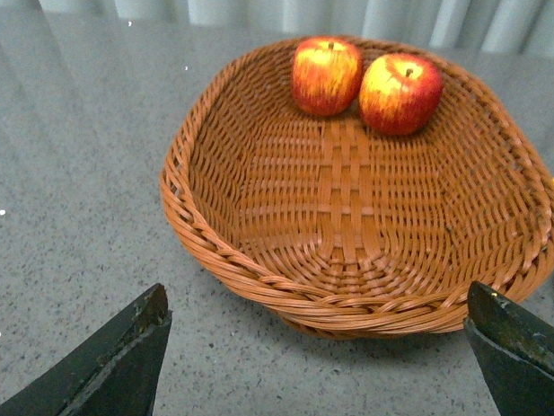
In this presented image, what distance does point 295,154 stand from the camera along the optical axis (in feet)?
1.047

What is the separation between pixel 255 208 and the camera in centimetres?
26.5

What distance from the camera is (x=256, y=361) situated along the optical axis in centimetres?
19.7

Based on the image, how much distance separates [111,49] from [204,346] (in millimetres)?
506

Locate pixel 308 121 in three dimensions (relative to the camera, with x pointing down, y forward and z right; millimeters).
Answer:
(-85, 354, 31)

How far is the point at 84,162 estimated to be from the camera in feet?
1.082

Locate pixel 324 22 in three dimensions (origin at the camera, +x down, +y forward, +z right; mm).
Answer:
(-309, 598, 79)

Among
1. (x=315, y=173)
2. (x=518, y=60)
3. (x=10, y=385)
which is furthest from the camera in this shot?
(x=518, y=60)

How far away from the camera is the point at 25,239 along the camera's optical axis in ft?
0.853

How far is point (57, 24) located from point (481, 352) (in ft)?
2.565

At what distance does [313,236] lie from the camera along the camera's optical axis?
0.246 meters

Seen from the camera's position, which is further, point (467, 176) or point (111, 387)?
point (467, 176)

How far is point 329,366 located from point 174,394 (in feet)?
0.275

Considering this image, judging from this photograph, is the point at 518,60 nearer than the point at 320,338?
No

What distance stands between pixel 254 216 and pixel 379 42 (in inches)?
9.63

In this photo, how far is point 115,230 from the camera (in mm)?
267

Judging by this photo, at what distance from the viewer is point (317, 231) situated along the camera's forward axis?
0.818ft

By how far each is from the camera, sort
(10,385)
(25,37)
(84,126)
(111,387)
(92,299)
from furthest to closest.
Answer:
(25,37), (84,126), (92,299), (10,385), (111,387)

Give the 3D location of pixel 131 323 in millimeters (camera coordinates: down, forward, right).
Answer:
(25, 79, -32)

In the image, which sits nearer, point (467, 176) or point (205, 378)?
point (205, 378)

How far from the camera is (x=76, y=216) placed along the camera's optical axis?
277 mm

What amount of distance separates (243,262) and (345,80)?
0.224 metres

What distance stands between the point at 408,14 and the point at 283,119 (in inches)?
14.35
